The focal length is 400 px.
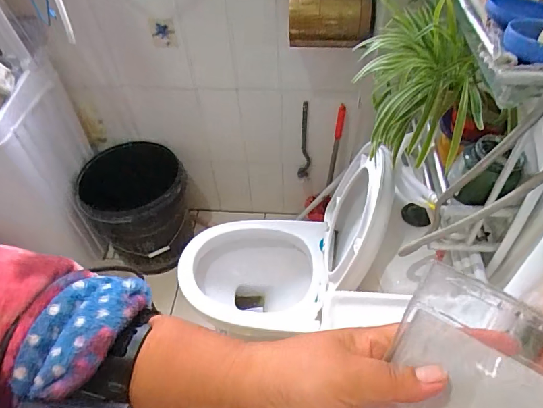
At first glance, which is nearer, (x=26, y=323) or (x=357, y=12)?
(x=26, y=323)

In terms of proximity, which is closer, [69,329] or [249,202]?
[69,329]

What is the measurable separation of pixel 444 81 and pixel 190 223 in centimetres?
130.6

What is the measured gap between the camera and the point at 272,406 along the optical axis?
0.230 m

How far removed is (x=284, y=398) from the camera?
227mm

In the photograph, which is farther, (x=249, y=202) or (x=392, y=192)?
(x=249, y=202)

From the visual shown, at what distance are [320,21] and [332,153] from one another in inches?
20.78

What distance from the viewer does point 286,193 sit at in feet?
5.624

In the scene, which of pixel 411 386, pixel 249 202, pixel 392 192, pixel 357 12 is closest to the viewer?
pixel 411 386

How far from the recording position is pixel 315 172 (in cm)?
157.8

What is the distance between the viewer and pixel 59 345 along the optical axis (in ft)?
0.805

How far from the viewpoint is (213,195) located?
5.977ft

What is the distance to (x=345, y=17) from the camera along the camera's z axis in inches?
42.01

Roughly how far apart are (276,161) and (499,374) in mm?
1397

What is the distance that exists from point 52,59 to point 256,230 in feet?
2.871

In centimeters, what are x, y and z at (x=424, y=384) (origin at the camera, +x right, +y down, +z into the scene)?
(8.5, 10.1, 22.4)

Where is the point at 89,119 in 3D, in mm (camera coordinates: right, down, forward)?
(-707, -329, 1558)

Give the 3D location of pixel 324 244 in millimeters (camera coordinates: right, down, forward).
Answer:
(156, 119, 1191)

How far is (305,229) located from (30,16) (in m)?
1.019

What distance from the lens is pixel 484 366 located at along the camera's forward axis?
22.7cm

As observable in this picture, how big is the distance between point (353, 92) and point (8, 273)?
1183mm

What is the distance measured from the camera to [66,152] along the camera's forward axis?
141.3 centimetres

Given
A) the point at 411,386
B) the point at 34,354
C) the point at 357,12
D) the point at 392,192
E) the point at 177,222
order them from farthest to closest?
the point at 177,222, the point at 357,12, the point at 392,192, the point at 34,354, the point at 411,386
